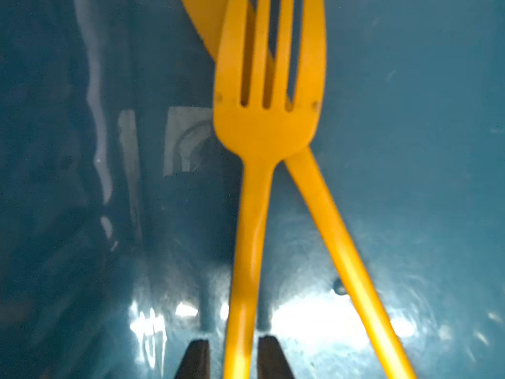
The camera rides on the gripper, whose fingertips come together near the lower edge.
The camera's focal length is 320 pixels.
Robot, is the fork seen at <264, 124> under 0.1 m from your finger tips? yes
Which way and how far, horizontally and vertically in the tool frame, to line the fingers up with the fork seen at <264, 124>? right 0.010 m / up 0.064 m
